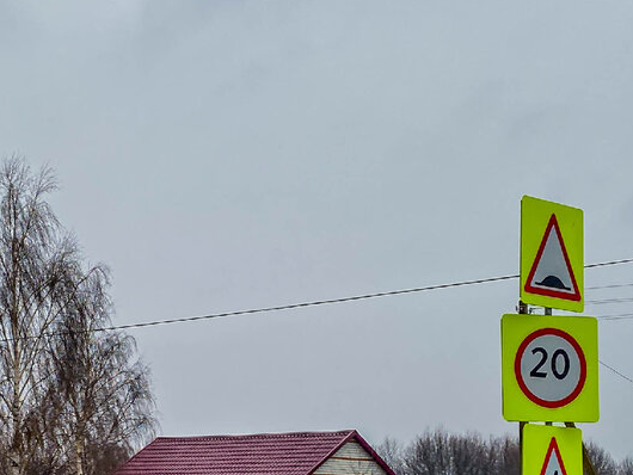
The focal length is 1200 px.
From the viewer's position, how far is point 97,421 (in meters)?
53.7

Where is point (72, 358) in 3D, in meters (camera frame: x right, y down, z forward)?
(-8.17, 4.06, 39.99)

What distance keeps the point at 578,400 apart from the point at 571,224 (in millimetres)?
1551

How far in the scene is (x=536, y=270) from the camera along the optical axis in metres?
10.3

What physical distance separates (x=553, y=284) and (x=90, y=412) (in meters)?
42.6

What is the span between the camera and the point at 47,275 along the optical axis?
3900cm

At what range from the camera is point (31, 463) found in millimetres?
37340

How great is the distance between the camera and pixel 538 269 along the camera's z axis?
33.8 ft

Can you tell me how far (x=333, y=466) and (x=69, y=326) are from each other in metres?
12.2

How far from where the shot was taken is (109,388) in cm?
5438

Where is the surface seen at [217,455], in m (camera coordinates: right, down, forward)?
(-3.90, 8.61, 47.01)

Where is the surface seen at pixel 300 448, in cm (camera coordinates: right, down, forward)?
(-62, 803, 4536)

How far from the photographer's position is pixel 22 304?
126ft

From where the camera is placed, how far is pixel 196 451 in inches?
1884

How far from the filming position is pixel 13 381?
37.3 m
